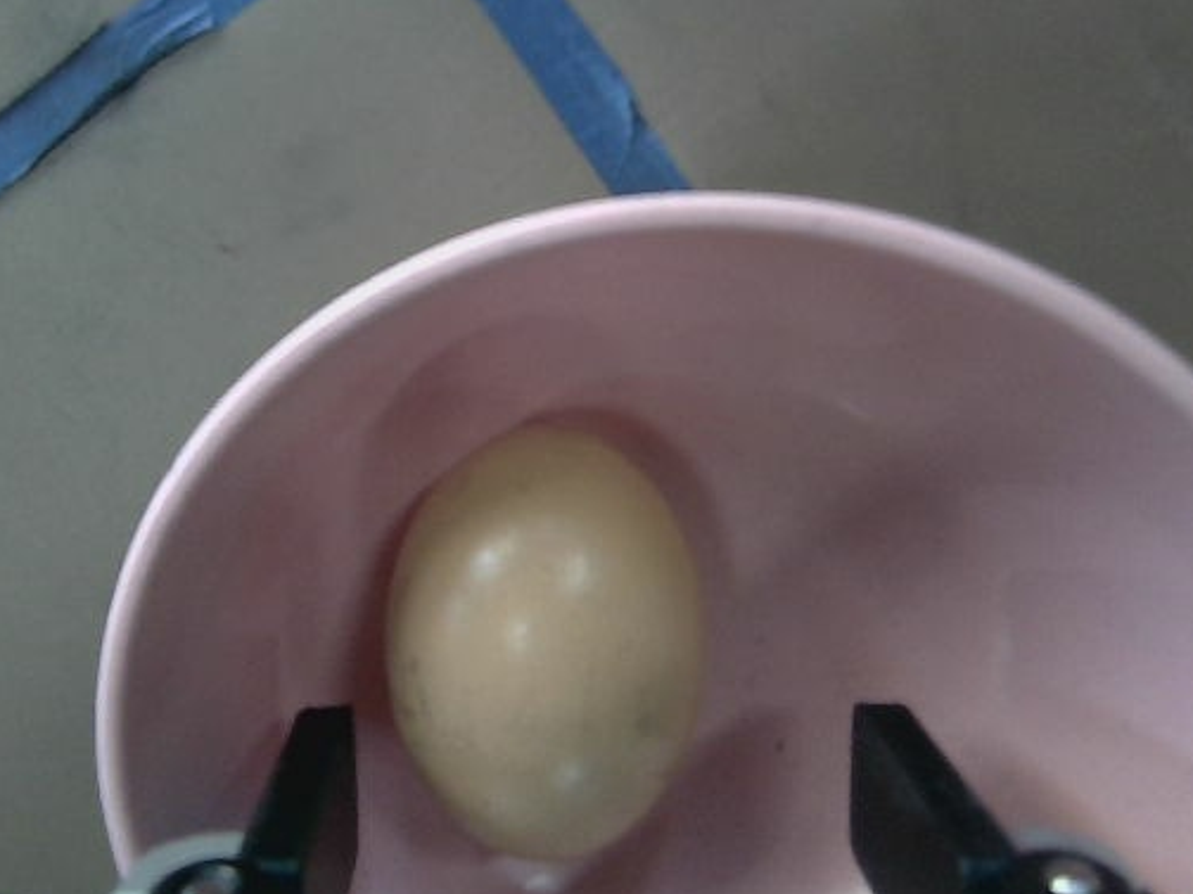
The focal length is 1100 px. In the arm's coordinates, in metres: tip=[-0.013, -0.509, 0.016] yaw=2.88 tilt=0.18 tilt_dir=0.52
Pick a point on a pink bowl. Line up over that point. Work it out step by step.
Pink bowl: at (964, 499)
Spot straight below the gripper: (598, 755)
Offset right in the picture ≈ 0.048 m
Offset up in the picture ≈ 0.042 m
Picture right, in the arm's axes = (cos(yaw), sin(yaw)) = (cos(2.88), sin(2.88)) = (-0.966, 0.259)
Picture up, in the arm's axes = (-sin(yaw), cos(yaw)) = (-0.259, -0.966)
Move = offset right × picture right + offset up × picture up = 0.048 × (-0.966, 0.259) + 0.042 × (-0.259, -0.966) = (-0.057, -0.028) m
New position = tip + move = (-0.013, -0.509) + (-0.057, -0.028) = (-0.070, -0.537) m
Distance to move = √((-0.057)² + (-0.028)²) = 0.064 m
Lined up already (within 0.02 m)? 0.064 ≥ 0.02, so no
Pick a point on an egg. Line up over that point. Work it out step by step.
Egg: at (546, 601)
Spot straight below the gripper: (598, 755)
Offset right in the picture ≈ -0.006 m
Offset up in the picture ≈ 0.031 m
Picture right, in the arm's axes = (cos(yaw), sin(yaw)) = (cos(2.88), sin(2.88)) = (-0.966, 0.259)
Picture up, in the arm's axes = (-sin(yaw), cos(yaw)) = (-0.259, -0.966)
Move = offset right × picture right + offset up × picture up = -0.006 × (-0.966, 0.259) + 0.031 × (-0.259, -0.966) = (-0.002, -0.032) m
New position = tip + move = (-0.013, -0.509) + (-0.002, -0.032) = (-0.015, -0.541) m
Distance to move = √((-0.002)² + (-0.032)²) = 0.032 m
Lined up already (within 0.02 m)? 0.032 ≥ 0.02, so no
